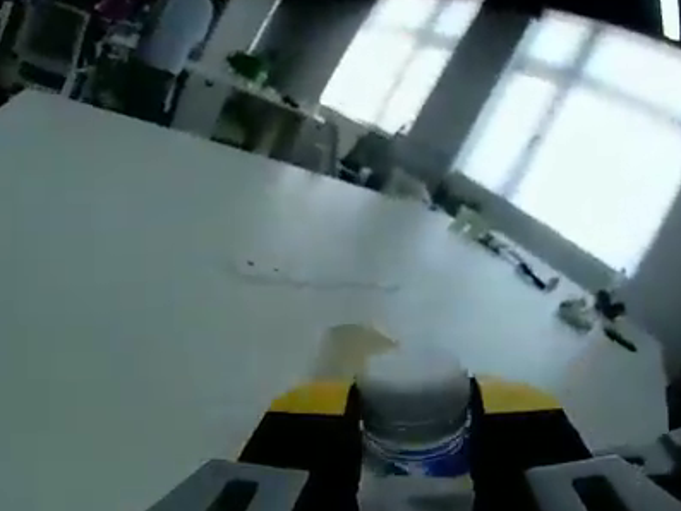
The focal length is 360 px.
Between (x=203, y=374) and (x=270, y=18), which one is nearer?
(x=203, y=374)

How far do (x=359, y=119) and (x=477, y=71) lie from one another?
1455 mm

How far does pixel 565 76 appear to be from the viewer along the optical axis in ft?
7.153

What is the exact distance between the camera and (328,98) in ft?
14.049

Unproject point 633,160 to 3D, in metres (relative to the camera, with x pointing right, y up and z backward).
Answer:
(1.954, 0.620, -1.798)

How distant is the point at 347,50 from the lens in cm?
416.1

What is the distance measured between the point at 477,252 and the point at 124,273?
111.3cm

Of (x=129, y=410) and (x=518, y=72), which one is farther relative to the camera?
(x=518, y=72)

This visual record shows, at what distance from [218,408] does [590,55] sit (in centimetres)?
312.8

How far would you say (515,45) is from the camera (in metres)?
2.500

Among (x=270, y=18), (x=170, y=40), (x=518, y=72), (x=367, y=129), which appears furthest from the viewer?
(x=270, y=18)

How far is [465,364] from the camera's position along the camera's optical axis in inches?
18.28

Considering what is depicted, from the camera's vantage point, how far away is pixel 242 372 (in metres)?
0.294

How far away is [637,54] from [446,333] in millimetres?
2817

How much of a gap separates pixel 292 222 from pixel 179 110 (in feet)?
8.139

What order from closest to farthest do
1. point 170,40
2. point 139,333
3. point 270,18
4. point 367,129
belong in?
point 139,333 < point 170,40 < point 367,129 < point 270,18

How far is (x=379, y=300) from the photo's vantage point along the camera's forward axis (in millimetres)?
536

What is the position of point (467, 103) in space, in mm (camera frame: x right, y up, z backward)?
(1083, 1328, -2839)

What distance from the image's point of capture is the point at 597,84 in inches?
77.87

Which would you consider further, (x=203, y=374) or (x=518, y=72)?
(x=518, y=72)

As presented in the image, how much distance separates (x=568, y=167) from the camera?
217.3cm

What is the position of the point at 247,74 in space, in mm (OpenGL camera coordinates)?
(-919, 1634, -3004)

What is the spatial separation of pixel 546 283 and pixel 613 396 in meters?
0.790
